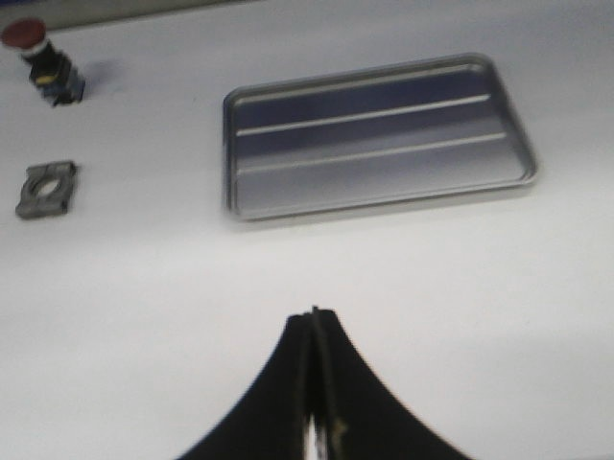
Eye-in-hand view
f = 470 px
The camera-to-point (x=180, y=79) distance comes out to 46.0 centimeters.
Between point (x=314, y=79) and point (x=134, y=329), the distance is 25.7 centimeters.
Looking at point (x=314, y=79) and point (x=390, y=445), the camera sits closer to point (x=390, y=445).
